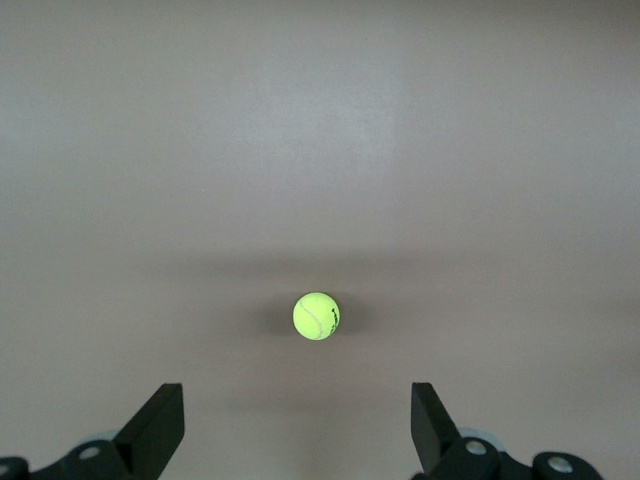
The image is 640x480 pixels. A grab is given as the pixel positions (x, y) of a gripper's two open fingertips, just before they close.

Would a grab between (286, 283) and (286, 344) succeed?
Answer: No

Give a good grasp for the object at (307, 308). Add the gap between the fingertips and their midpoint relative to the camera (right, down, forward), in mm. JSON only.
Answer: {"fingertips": [[291, 296], [340, 332]], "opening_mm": 86, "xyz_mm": [-10, 98, 540]}

